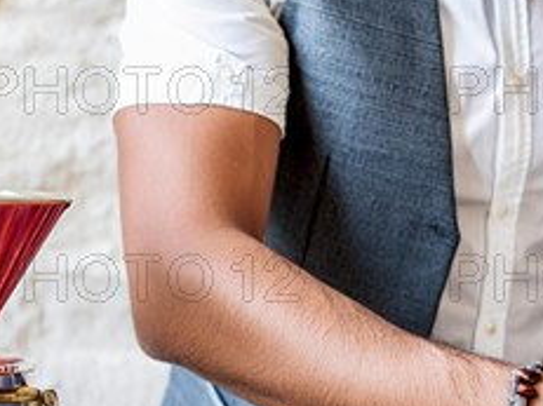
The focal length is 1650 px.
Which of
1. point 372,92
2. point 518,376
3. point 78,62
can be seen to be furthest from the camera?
point 78,62

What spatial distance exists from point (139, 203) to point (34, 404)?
12.4 inches

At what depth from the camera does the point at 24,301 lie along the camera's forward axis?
181cm

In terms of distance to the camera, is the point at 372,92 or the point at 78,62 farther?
the point at 78,62

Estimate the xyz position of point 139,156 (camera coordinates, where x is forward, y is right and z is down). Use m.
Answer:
(1.40, -0.11, -0.04)

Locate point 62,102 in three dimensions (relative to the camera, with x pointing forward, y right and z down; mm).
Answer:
(1799, -228, -110)

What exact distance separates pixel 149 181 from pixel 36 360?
1.63 ft

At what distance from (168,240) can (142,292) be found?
0.05 meters

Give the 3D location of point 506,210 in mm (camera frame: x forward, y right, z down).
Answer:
(1533, 217, 7)

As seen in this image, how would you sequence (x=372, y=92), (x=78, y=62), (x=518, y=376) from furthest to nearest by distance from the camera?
1. (x=78, y=62)
2. (x=372, y=92)
3. (x=518, y=376)

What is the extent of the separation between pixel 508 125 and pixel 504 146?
2 centimetres

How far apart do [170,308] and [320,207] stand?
0.68 ft

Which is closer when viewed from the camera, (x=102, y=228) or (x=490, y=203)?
(x=490, y=203)

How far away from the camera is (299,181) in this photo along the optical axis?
59.2 inches

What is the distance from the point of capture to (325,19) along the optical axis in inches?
56.7

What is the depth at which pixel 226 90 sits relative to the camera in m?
1.39

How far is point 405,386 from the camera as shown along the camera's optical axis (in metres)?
1.26

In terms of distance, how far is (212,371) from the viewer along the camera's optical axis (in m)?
1.36

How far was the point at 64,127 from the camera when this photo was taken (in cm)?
181

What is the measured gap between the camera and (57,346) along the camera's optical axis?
182cm

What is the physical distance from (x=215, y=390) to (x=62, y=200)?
50cm

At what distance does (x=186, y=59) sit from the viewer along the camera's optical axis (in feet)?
4.58
